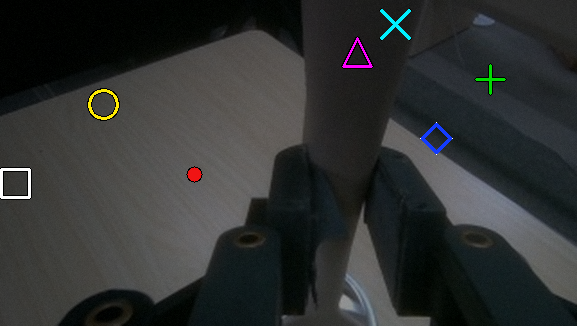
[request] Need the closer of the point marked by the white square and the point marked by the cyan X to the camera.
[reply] point marked by the cyan X
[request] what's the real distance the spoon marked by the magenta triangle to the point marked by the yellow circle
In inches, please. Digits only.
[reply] 21.2
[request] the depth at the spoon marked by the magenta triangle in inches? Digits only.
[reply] 2.6
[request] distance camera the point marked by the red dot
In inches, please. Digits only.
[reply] 18.3
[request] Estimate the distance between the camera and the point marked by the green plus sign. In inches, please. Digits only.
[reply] 70.2
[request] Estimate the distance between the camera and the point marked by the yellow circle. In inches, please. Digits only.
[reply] 21.0
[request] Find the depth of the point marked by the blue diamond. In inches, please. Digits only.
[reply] 59.3
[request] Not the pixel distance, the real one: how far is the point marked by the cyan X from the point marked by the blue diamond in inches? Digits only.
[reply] 61.0
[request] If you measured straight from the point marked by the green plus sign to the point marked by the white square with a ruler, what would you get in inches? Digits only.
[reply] 74.1
